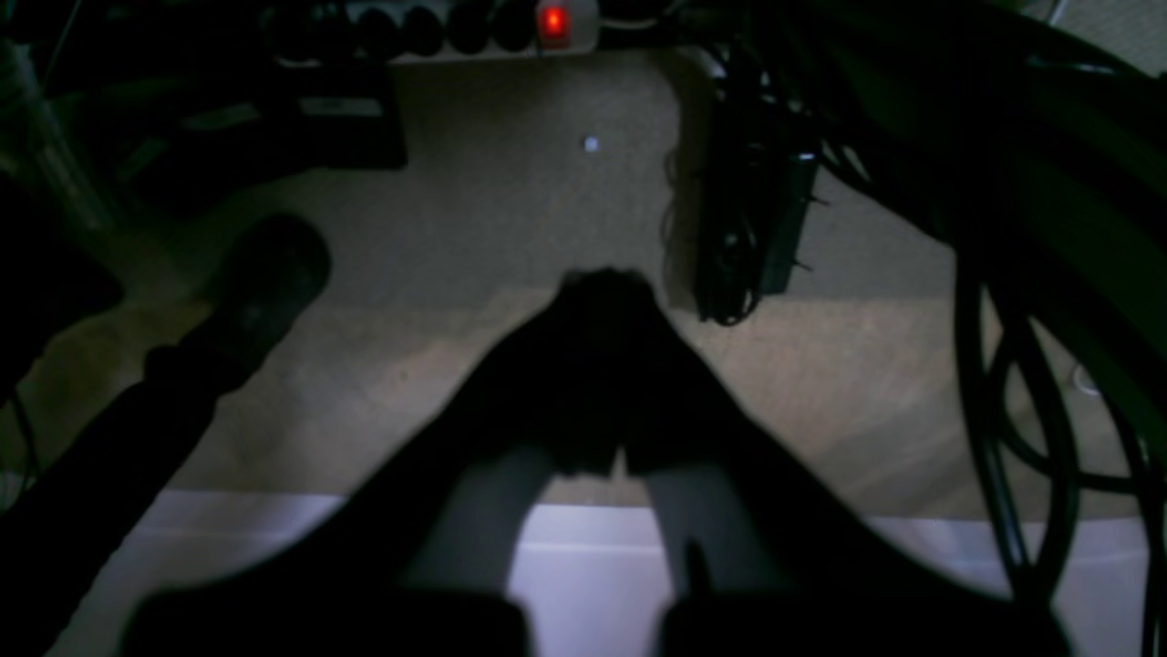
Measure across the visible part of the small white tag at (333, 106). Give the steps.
Actual span ≈ 9.7 cm
Endpoints: (300, 106), (381, 108)
Span in pixels = √((381 − 300)² + (108 − 106)²) = 81 px
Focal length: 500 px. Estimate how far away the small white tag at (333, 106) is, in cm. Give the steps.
Depth = focal length × actual span ÷ span in pixels = 500 × 9.7 ÷ 81 = 59.9 cm
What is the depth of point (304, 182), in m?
0.672
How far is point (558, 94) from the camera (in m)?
0.587
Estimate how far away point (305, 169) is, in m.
0.636
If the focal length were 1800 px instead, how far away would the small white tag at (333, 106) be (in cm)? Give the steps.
Depth = focal length × actual span ÷ span in pixels = 1800 × 9.7 ÷ 81 = 215.6 cm
